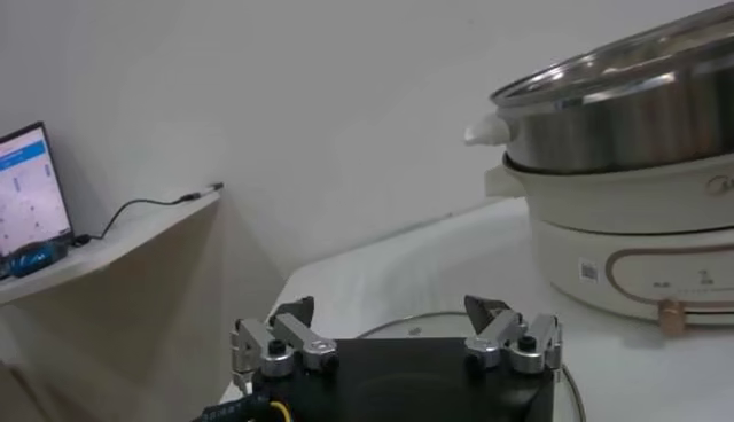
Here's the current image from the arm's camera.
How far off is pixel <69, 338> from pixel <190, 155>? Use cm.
approximately 58.6 centimetres
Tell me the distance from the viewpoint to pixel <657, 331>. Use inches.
approximately 12.3 inches
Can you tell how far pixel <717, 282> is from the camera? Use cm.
approximately 27.2 centimetres
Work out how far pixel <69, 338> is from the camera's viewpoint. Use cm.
approximately 90.7 centimetres
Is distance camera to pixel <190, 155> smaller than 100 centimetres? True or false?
true
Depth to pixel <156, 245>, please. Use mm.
approximately 812 millimetres
